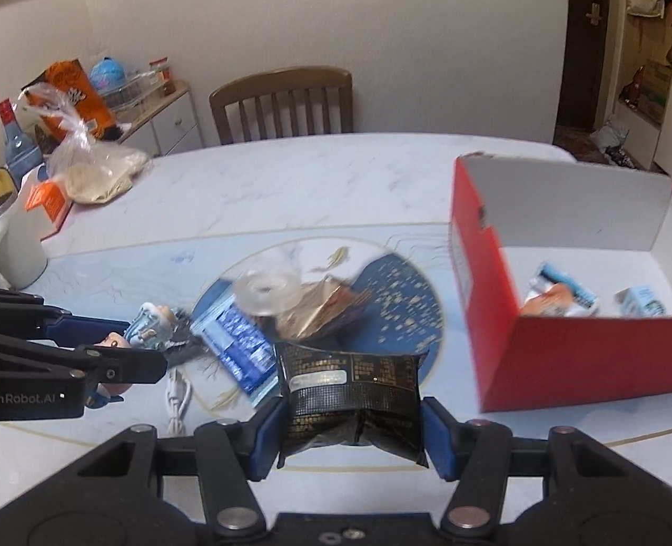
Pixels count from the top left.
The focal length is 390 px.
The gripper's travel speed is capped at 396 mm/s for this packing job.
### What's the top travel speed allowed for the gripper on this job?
396 mm/s

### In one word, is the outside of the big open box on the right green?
Red

### How far from the camera would you say the black snack bag @ (x=351, y=399) is?
11.9 centimetres

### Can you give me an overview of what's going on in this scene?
A gripper is holding a dark, shiny packet over a pale table with a blue and gold pattern. Other wrapped items and a white cable lie on the table, and an open box with a few things inside stands on the right. Behind the table are a chair, a plain wall and a cabinet with various goods on top.

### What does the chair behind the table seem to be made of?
It looks like it's made of brown wood.

